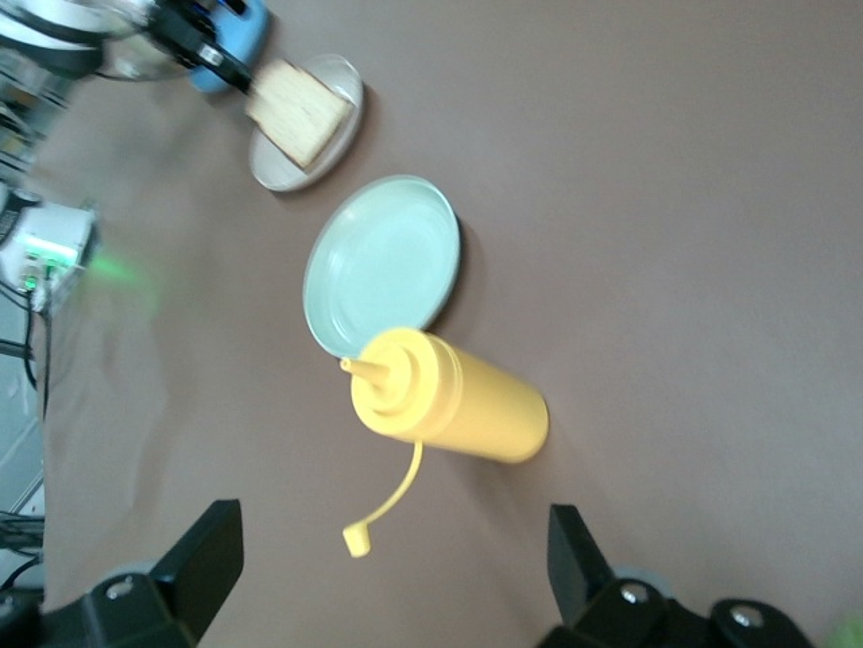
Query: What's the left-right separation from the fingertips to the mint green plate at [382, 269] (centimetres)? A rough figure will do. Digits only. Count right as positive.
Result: -4
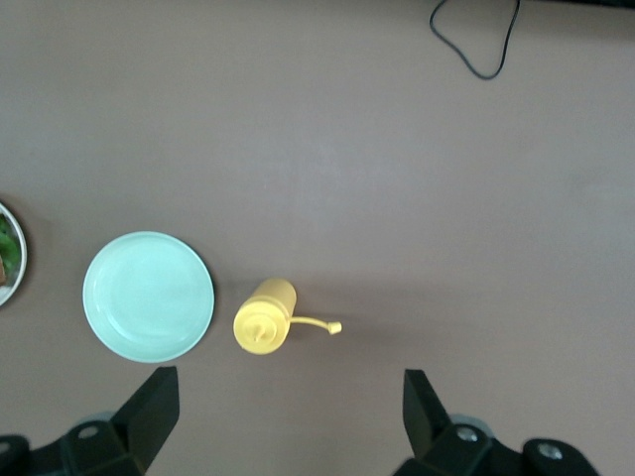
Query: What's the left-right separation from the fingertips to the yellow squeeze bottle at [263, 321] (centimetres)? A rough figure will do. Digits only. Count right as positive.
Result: -5
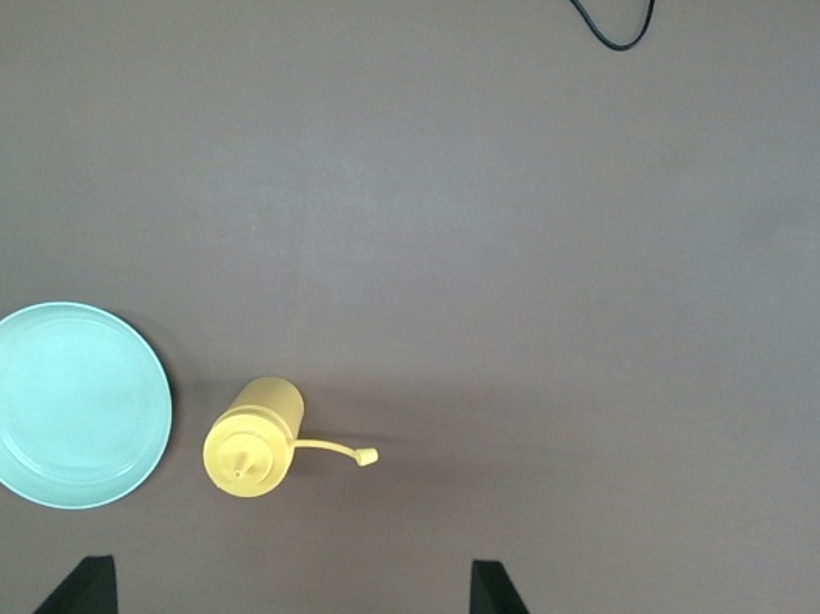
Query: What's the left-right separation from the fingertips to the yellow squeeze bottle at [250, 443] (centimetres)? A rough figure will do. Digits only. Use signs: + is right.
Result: -5
